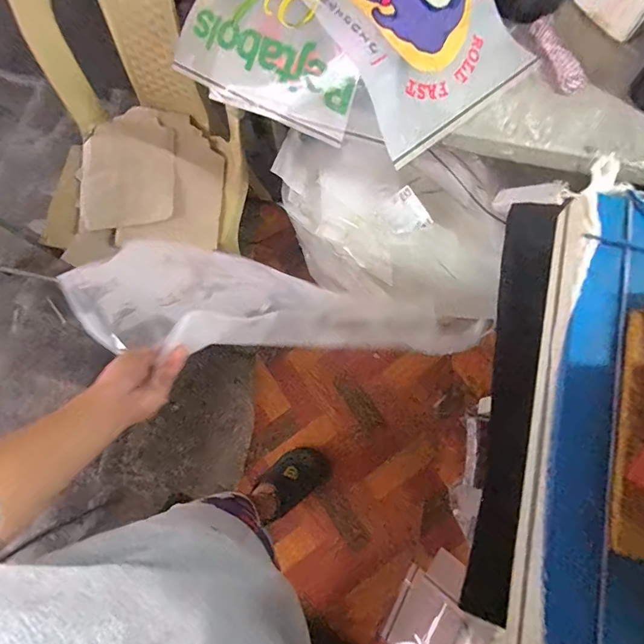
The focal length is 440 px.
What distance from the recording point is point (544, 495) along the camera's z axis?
309 millimetres

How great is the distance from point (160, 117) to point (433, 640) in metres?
1.26

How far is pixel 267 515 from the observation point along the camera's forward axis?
1.22 m

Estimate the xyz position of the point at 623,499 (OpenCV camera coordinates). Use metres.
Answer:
(0.197, 0.116, 0.291)

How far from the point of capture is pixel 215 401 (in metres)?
1.38

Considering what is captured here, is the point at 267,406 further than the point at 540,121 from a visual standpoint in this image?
Yes

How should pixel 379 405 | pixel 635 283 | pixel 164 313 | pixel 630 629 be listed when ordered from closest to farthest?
pixel 630 629 < pixel 635 283 < pixel 164 313 < pixel 379 405

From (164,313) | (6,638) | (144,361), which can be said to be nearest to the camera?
(6,638)

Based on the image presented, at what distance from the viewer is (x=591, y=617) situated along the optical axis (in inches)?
11.09

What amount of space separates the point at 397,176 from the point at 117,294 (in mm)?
653

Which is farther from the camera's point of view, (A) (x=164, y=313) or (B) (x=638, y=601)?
(A) (x=164, y=313)

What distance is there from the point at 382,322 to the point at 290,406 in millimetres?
778

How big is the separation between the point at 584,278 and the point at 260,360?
3.734 ft

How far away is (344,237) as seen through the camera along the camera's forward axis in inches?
37.29

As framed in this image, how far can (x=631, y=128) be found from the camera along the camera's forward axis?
65.8cm

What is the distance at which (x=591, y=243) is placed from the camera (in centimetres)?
34.2

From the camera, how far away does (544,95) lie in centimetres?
68.7

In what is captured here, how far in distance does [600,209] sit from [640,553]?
244mm

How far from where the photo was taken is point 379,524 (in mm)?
1245

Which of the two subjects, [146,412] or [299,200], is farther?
[299,200]

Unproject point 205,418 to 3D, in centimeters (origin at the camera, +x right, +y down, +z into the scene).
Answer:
(-35.9, 29.6, 136.5)

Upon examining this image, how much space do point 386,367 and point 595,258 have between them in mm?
1036

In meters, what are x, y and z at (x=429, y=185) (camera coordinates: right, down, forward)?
(0.243, -0.309, 1.006)
